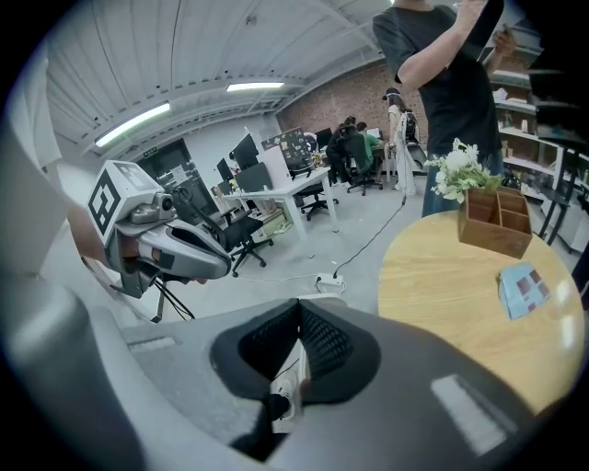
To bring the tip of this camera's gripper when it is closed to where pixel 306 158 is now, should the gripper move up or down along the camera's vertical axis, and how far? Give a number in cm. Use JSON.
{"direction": "up", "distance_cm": 68.3}

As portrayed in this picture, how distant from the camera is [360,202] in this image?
208.5 cm

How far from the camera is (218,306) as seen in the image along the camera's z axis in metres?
1.240

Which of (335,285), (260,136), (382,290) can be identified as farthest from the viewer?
(260,136)

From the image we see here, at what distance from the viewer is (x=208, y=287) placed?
5.063 feet

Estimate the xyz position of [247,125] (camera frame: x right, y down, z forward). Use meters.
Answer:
(-1.621, -3.382, 3.649)

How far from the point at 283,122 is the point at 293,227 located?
13.638 ft

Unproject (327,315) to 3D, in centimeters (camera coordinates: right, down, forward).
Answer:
(1.8, 5.3, 7.8)

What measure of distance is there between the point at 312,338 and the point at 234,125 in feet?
16.733

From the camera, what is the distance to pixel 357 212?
73.80 inches

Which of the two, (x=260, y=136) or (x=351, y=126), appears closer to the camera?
(x=351, y=126)

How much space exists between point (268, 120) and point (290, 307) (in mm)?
5620

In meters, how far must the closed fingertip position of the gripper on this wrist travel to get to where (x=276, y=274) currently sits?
1.362

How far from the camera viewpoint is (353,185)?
261.2 centimetres

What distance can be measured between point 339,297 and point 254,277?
128.7cm

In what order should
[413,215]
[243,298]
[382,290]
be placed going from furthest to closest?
[413,215] → [243,298] → [382,290]

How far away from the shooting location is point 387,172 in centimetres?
232.4

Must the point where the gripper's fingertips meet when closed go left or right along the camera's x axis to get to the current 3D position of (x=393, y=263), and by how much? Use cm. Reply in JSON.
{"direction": "right", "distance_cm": 23.4}

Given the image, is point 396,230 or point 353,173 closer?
point 396,230

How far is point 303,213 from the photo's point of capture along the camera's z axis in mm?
2402

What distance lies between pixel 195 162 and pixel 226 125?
145.4cm

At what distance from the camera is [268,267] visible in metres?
1.529

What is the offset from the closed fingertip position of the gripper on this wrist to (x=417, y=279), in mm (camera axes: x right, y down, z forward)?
(258, 47, 125)

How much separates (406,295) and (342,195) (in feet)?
8.287

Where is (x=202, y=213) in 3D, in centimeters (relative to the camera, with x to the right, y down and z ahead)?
(-88.2, -16.3, 112.4)

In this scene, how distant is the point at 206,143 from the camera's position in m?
3.127

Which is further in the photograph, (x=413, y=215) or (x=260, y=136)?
(x=260, y=136)
